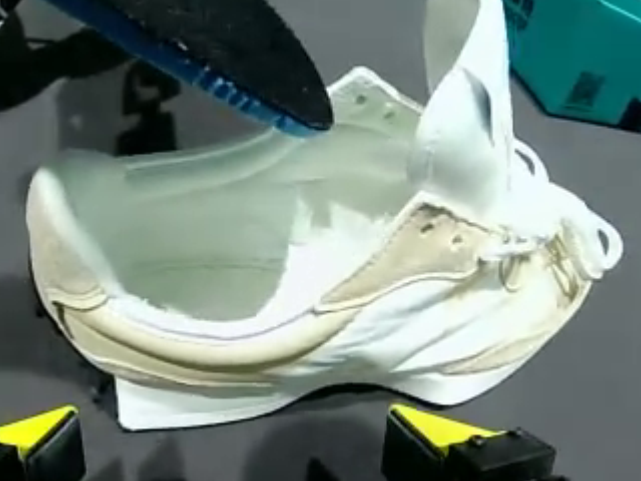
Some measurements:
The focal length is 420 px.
**Question:** Would you say the spot at 367,377 is behind the shoe at 345,285, depth-wise, from the camera's view? Write 1 for yes and 0 for no.
**Answer:** 1

**Question:** I'd like the distance from the camera to the spot at 333,73. In m, please. Leave out the unit.
**Answer:** 0.358

**Question:** Camera-wise, the spot at 563,57 or the spot at 215,197, which is closer?
**Answer:** spot at 215,197

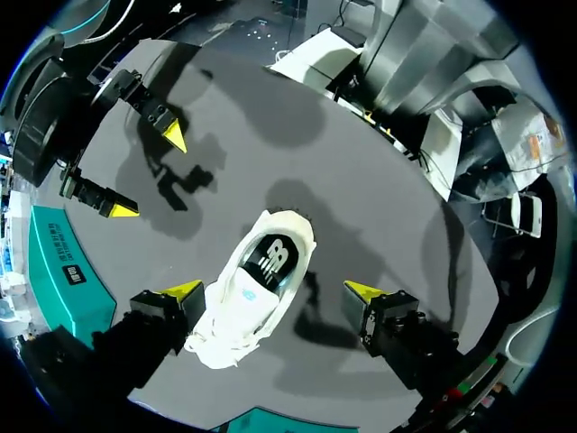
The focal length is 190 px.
**Question:** Would you say the black insole at 271,257 is behind the spot at 216,118, depth-wise, from the camera's view? Write 1 for yes and 0 for no.
**Answer:** 0

**Question:** I'd like the distance from the camera to the spot at 218,77. In m, please. Leave out the unit.
**Answer:** 0.313

**Question:** Camera-wise, the spot at 299,163 or the spot at 266,240, which is closer?
**Answer:** spot at 266,240

